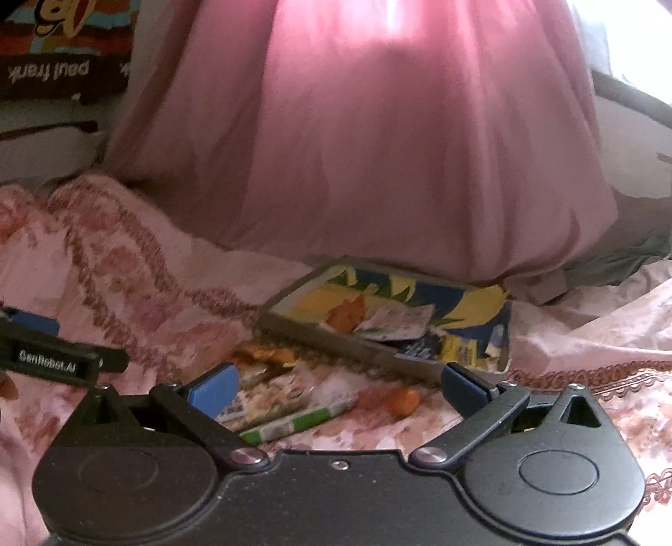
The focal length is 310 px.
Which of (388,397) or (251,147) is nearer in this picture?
(388,397)

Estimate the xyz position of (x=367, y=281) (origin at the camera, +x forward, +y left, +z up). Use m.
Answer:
(0.612, -0.053, 0.016)

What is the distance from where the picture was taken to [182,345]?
0.413 metres

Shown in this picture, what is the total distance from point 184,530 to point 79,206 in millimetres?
801

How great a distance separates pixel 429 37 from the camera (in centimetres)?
50.8

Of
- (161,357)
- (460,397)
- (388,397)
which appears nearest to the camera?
(460,397)

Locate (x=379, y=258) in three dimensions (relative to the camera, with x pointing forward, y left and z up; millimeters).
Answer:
(678, -85, 67)

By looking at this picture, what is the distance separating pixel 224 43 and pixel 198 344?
788mm

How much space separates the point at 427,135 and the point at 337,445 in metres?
0.604

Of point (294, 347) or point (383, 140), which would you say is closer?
point (294, 347)

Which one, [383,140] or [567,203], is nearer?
[567,203]

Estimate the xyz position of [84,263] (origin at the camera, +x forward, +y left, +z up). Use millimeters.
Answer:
(426, 461, 48)

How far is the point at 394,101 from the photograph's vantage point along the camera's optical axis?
24.45 inches

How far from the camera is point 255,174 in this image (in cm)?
75.8

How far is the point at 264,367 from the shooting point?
14.61 inches

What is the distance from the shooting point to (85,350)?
13.0cm

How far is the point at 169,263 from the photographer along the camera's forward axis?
58.1 cm

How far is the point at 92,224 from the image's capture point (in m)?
0.470

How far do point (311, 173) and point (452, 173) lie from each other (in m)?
0.338

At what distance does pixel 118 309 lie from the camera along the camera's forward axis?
1.517 feet

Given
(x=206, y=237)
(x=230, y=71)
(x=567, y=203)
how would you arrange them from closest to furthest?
(x=567, y=203)
(x=230, y=71)
(x=206, y=237)

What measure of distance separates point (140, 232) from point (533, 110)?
831mm

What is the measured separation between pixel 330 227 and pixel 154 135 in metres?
0.610
